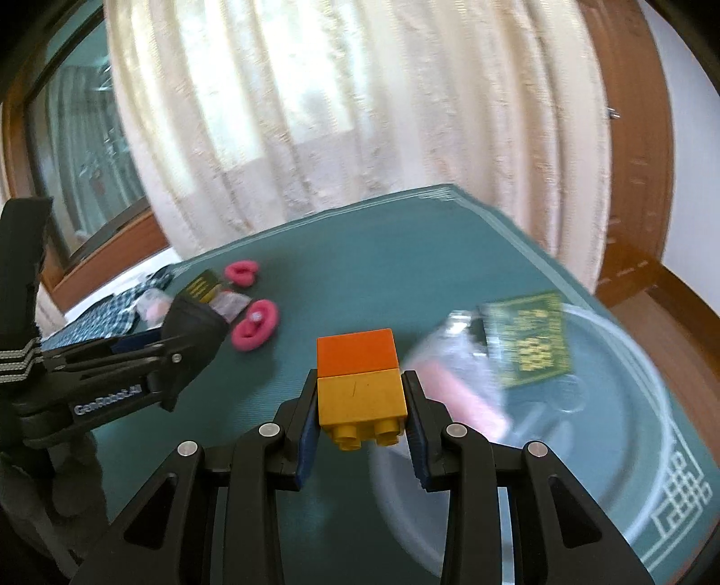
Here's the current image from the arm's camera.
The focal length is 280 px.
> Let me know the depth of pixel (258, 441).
The camera is 71 millimeters from pixel (258, 441).
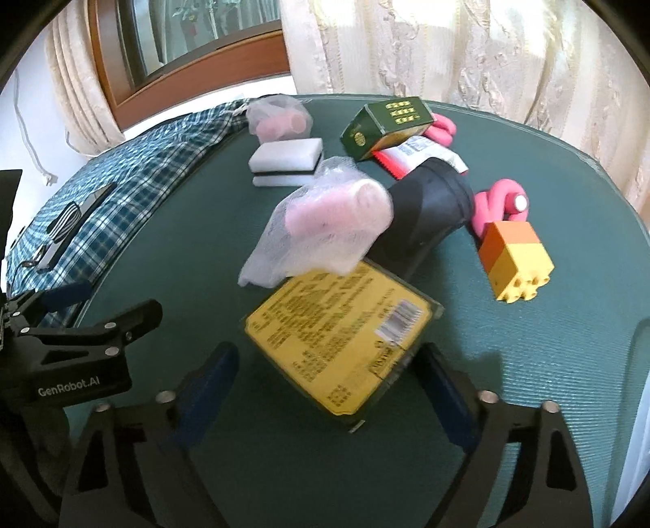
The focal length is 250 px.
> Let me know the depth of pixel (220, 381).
The camera is 89 millimeters from pixel (220, 381).
